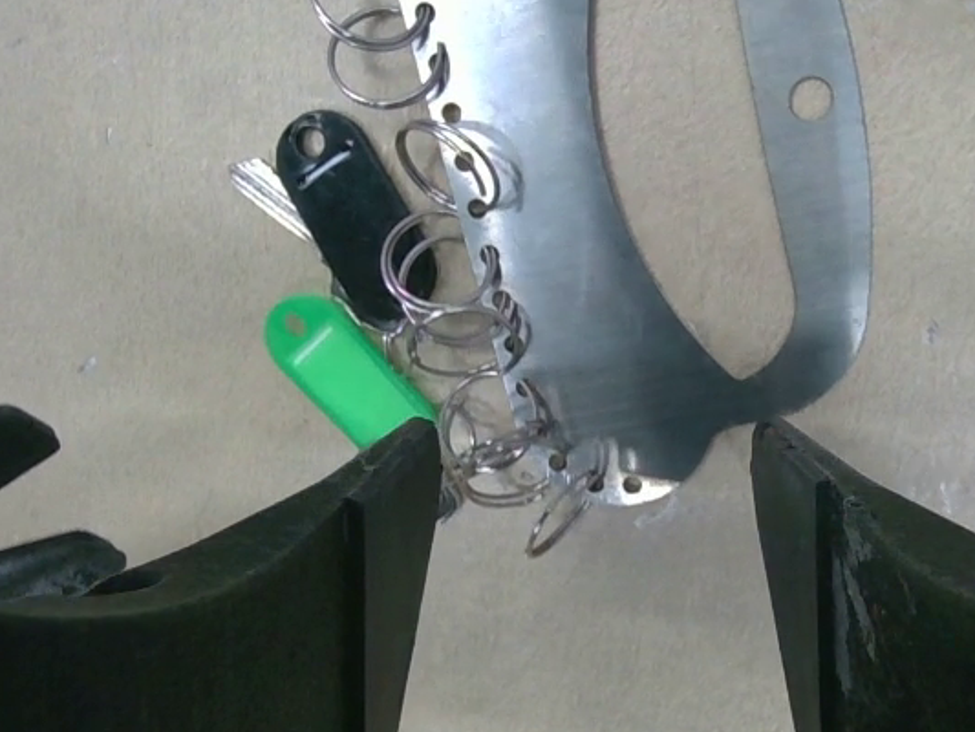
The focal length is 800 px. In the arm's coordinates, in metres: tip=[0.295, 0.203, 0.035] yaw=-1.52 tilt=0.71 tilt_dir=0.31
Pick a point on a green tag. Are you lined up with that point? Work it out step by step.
Green tag: at (328, 357)
Going straight down, the gripper lands at: (622, 399)
Gap right in the picture ≈ -0.066 m
Gap up in the picture ≈ 0.008 m
Picture right, in the arm's axes = (cos(yaw), sin(yaw)) = (cos(-1.52), sin(-1.52)) = (0.051, -0.999)
Picture up, in the arm's axes = (-sin(yaw), cos(yaw)) = (0.999, 0.051)
Move = gap right × picture right + gap up × picture up = -0.066 × (0.051, -0.999) + 0.008 × (0.999, 0.051) = (0.005, 0.066) m
Goal = tip + move = (0.295, 0.203) + (0.005, 0.066) = (0.300, 0.269) m
Length of the move = √(0.005² + 0.066²) = 0.066 m
Lined up (within 0.02 m)? 0.066 ≥ 0.02, so no
